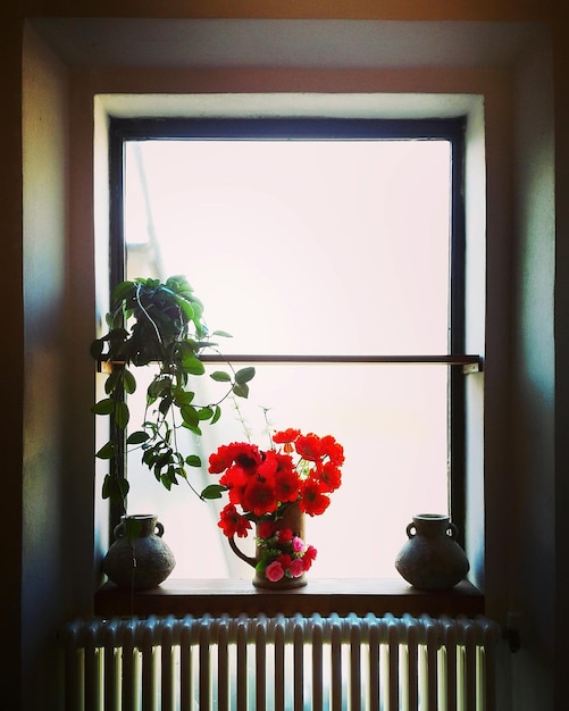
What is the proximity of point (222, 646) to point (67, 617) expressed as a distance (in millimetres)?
445

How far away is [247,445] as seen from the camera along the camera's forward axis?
1.91 meters

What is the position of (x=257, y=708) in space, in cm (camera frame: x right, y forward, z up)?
(-7, 179, -88)

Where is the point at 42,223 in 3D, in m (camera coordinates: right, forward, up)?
(-0.58, 1.74, 0.32)

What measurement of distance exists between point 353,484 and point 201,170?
1.03 meters

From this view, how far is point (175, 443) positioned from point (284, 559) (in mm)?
418

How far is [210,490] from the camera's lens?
1829 millimetres

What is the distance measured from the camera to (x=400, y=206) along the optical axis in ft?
6.98

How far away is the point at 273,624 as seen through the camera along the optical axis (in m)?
1.78

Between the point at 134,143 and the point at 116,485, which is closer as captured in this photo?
the point at 116,485

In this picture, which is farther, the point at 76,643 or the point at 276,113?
the point at 276,113

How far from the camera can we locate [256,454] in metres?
1.90

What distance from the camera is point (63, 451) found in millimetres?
1887

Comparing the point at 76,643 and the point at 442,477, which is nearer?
the point at 76,643

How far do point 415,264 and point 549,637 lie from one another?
1.06m

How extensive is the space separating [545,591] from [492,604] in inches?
10.4

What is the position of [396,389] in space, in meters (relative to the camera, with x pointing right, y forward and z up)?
(0.33, 2.12, -0.10)

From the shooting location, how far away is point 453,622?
5.87ft

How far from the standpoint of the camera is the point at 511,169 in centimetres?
193

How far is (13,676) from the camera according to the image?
161 cm

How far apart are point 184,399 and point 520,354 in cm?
86
